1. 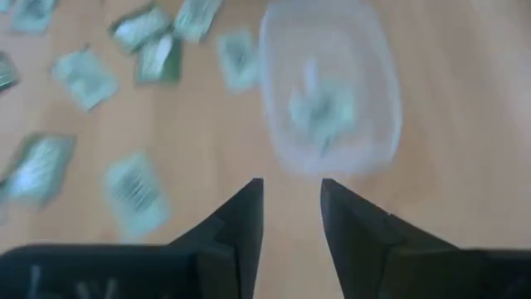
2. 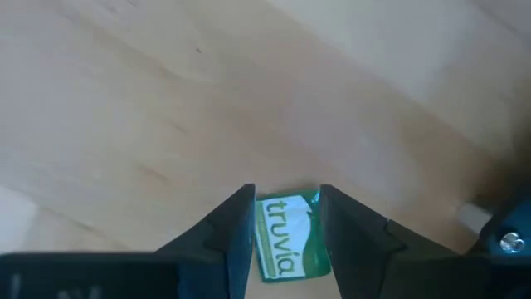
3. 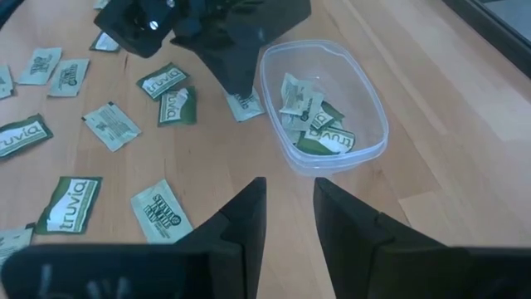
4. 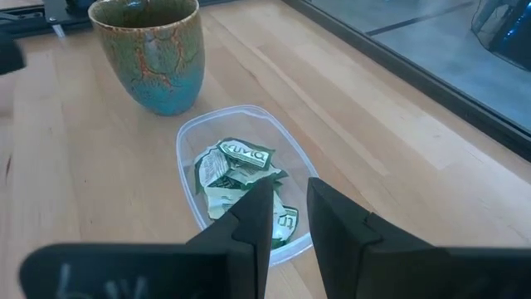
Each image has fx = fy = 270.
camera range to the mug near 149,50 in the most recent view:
0.235 metres.
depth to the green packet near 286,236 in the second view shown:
0.136 metres.
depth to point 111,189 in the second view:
0.134 metres.
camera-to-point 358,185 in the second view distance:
0.128 metres.
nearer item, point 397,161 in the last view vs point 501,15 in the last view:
Point 397,161 in the last view.
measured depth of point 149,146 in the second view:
0.127 metres.
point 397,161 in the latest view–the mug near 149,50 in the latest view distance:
0.270 metres.
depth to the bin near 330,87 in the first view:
0.241 metres.
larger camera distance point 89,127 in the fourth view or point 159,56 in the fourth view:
Point 89,127 in the fourth view.
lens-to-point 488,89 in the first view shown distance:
0.254 metres.
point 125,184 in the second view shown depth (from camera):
0.133 metres.
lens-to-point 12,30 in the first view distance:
0.251 metres.
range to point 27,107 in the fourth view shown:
0.319 metres.
